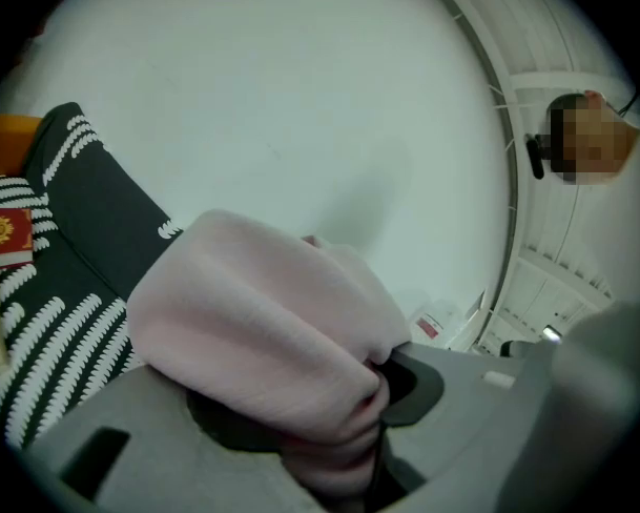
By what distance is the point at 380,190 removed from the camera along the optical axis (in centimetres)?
56.2

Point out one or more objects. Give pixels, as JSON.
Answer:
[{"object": "cloth", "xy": [274, 349]}]

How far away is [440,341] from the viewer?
2.416 feet

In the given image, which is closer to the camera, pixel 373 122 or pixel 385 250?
pixel 373 122

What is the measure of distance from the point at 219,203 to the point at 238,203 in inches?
2.24

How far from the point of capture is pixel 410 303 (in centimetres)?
94.8

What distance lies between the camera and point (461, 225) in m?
0.832

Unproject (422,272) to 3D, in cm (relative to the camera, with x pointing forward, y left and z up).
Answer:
(85.8, -61.8, -9.7)

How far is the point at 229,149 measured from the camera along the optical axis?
0.359m

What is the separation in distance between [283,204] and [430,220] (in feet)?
2.350

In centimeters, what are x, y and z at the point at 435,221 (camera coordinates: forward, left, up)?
(72.7, -61.1, 18.7)

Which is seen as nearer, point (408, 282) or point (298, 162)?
point (298, 162)

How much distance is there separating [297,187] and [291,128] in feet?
0.589

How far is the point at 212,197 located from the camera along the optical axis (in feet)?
1.295

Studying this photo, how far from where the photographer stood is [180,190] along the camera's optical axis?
0.351 meters

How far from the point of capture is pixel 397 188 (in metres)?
0.580

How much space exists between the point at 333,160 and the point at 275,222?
27.4cm

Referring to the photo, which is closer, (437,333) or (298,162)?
(298,162)
